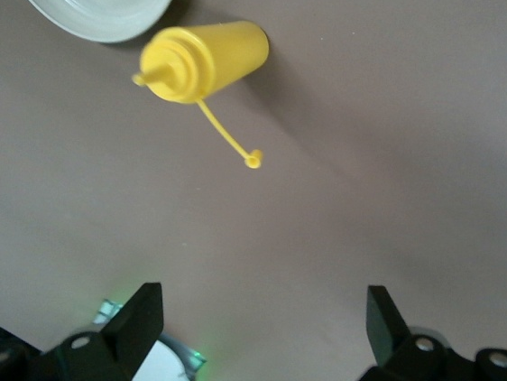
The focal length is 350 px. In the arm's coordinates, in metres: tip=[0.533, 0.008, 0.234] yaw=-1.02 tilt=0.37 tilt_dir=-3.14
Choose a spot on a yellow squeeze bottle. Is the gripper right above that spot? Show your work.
Yellow squeeze bottle: at (187, 62)
Where the gripper would land: (321, 131)
Error right in the image ≈ -0.075 m
Error up in the image ≈ 0.090 m
Image right, in the arm's axes = (cos(yaw), sin(yaw)) = (cos(-1.02), sin(-1.02)) = (0.523, -0.852)
Image up, in the arm's axes = (-sin(yaw), cos(yaw)) = (0.852, 0.523)
Move = error right × image right + error up × image up = -0.075 × (0.523, -0.852) + 0.090 × (0.852, 0.523) = (0.037, 0.111) m
Target = tip + move = (0.533, 0.008) + (0.037, 0.111) = (0.570, 0.119) m
Distance to move = √(0.037² + 0.111²) = 0.117 m
Lined up (within 0.02 m)? 0.117 ≥ 0.02, so no
